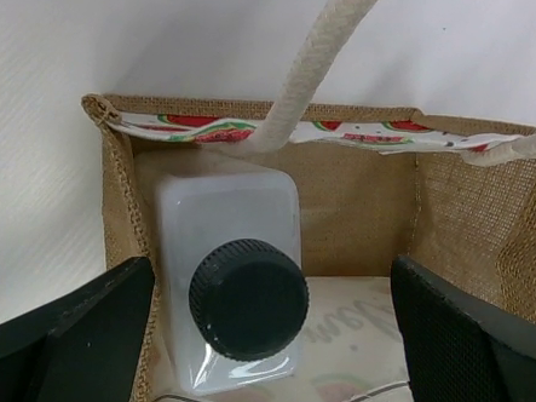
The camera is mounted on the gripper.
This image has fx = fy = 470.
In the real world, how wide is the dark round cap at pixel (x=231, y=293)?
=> approx. 3.4 centimeters
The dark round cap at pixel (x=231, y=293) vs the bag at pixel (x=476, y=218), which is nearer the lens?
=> the dark round cap
